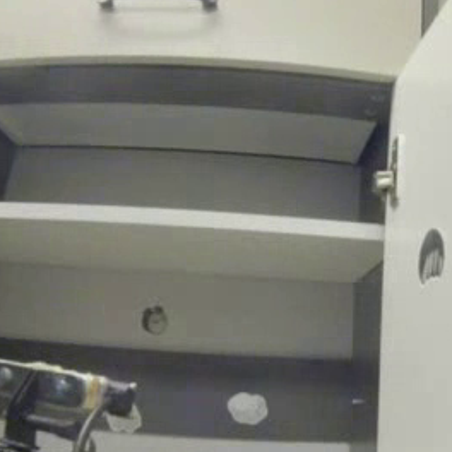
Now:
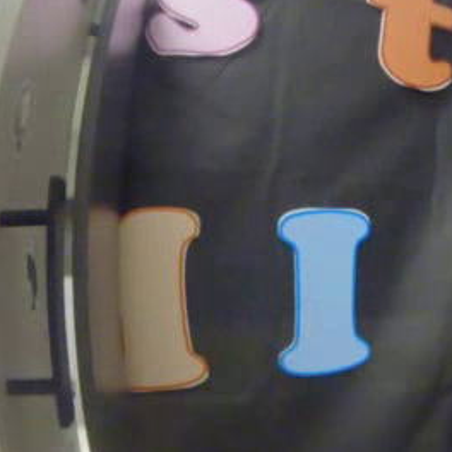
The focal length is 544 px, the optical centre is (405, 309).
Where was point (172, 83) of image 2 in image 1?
hidden
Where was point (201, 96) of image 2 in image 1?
hidden
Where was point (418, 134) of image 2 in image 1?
out of view
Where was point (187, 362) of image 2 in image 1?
out of view
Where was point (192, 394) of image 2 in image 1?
out of view
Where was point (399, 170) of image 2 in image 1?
out of view
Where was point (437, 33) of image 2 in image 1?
out of view
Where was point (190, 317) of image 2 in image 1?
out of view
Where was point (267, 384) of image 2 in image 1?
out of view
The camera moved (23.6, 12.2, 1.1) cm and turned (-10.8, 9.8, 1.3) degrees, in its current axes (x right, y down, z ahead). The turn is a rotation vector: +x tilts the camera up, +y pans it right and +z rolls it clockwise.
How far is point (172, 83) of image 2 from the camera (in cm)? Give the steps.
Match in image 1: hidden, so can't triangulate
Estimated depth: about 75.6 cm
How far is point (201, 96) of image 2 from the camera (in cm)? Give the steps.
Match in image 1: hidden, so can't triangulate
Estimated depth: about 78.1 cm
